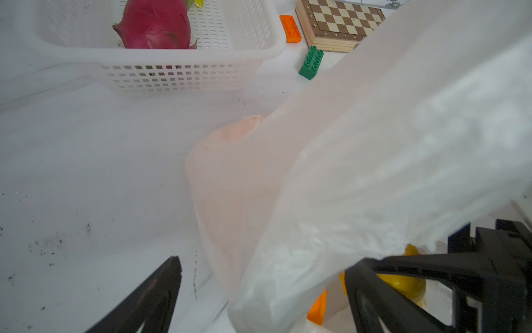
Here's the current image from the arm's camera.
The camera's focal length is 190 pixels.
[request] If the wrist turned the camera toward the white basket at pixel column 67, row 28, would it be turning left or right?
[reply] Left
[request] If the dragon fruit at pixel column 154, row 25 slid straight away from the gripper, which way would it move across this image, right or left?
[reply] Left
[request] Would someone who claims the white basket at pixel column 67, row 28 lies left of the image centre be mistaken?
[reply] No
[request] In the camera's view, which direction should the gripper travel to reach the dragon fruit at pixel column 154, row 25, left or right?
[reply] Left
